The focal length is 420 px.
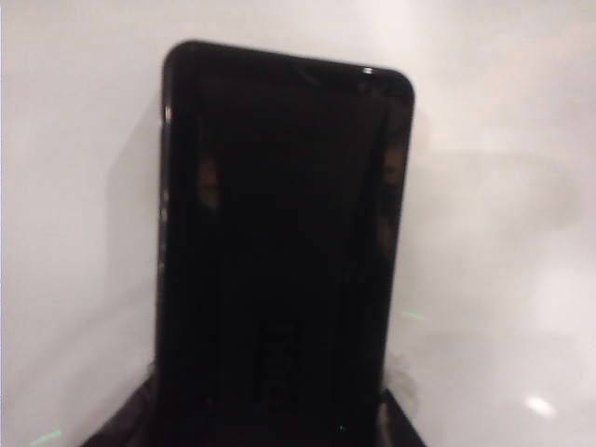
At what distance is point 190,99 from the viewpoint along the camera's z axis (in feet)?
0.274

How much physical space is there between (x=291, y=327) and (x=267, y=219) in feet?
0.083

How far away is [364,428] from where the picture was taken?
0.330ft

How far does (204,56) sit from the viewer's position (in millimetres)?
82

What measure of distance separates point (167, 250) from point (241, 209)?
17 millimetres

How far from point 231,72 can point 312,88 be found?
0.054 feet

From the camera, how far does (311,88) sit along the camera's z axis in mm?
86

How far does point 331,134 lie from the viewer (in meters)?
0.089

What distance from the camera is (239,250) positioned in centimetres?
9.1

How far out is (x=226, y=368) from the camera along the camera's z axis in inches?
3.72

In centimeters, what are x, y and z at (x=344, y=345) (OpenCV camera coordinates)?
(0.9, 2.8, 9.7)

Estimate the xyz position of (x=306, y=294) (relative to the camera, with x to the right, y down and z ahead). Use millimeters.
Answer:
(0, 16, 94)

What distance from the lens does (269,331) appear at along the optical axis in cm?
9.4

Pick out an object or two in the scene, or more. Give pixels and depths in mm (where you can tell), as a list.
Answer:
- glossy whiteboard [503,233]
- black magnetic whiteboard eraser [280,242]: 91 mm
